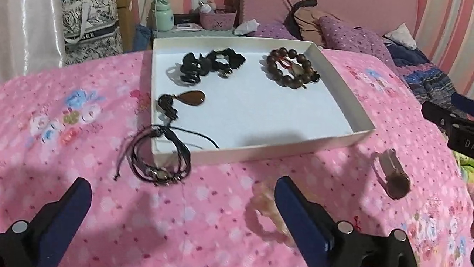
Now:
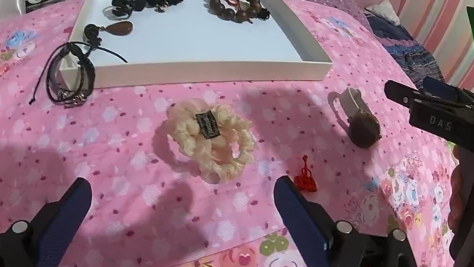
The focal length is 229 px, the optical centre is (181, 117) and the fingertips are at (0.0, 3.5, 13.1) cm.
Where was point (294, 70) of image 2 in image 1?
[346, 139]
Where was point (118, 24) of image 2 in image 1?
[190, 93]
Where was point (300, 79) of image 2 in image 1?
[349, 144]
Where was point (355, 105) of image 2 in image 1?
[392, 165]
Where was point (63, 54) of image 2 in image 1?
[153, 136]
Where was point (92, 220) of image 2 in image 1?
out of view
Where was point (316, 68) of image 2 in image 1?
[362, 135]
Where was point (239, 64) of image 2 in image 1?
[307, 142]
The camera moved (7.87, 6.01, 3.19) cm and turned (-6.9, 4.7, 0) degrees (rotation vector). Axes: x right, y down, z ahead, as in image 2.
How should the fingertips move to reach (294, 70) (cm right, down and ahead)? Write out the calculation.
Match in image 1: (346, 139)
Lens distortion: too large to triangulate
Depth ≈ 26.6 cm
Right of the camera ≈ 14.6 cm
Down from the camera ≈ -6.1 cm
Offset = (right, down, depth) - fingertips = (14.6, -6.1, 26.6) - (0.0, 3.5, 13.1) = (14.6, -9.6, 13.5) cm
Would closing now pinch that exact spot? no
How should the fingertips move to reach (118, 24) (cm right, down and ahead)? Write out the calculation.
Match in image 1: (190, 93)
Lens distortion: too large to triangulate
Depth ≈ 31.1 cm
Right of the camera ≈ -9.3 cm
Down from the camera ≈ -13.7 cm
Offset = (right, down, depth) - fingertips = (-9.3, -13.7, 31.1) - (0.0, 3.5, 13.1) = (-9.3, -17.2, 18.0) cm
Would closing now pinch that exact spot? no
